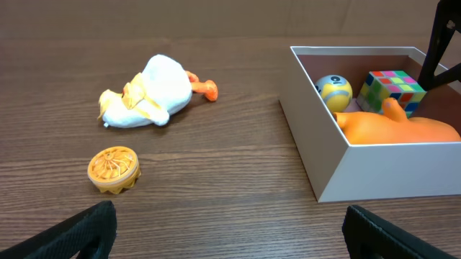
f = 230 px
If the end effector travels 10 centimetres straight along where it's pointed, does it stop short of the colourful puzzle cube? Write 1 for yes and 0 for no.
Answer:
1
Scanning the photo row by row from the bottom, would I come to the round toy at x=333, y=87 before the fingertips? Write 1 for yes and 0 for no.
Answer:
0
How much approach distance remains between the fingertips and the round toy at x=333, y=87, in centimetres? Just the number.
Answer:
25.3
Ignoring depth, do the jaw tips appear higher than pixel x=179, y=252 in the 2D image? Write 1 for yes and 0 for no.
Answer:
1
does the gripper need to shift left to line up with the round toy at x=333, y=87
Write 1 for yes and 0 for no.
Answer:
0
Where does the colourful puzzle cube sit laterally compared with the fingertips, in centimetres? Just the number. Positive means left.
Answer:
-22.3
